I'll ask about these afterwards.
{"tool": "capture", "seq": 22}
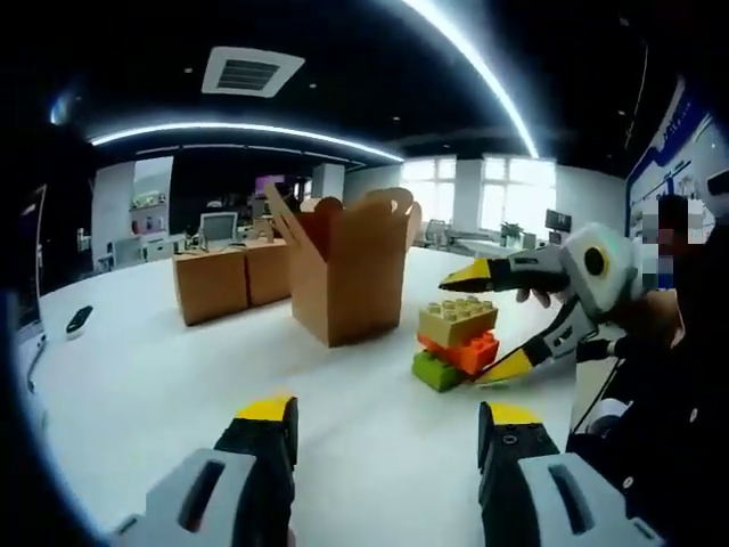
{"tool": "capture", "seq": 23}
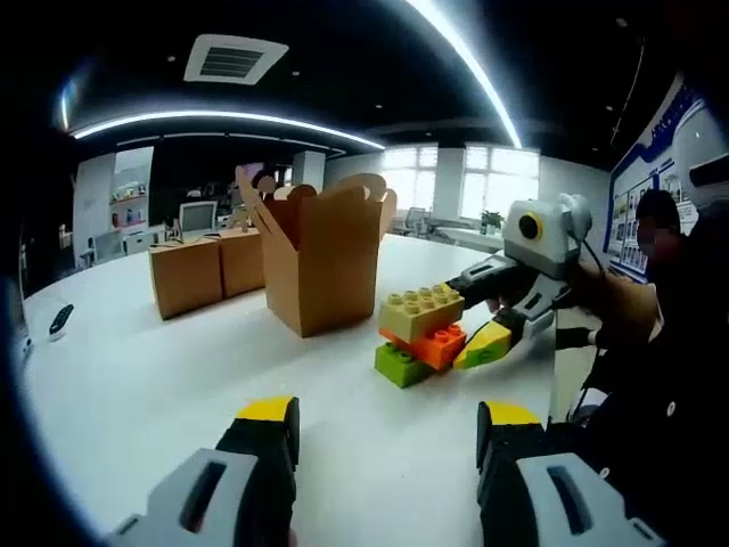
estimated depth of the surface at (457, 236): 2.30 m.
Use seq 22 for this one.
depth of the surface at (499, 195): 4.07 m.
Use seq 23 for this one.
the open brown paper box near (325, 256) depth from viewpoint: 0.21 m.
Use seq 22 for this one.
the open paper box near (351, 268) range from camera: 0.21 m.
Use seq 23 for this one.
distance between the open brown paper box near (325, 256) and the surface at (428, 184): 5.19 m.
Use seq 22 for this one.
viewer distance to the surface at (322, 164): 5.54 m.
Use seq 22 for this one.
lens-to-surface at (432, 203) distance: 5.02 m.
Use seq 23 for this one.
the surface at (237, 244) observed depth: 0.28 m.
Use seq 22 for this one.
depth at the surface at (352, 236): 0.20 m.
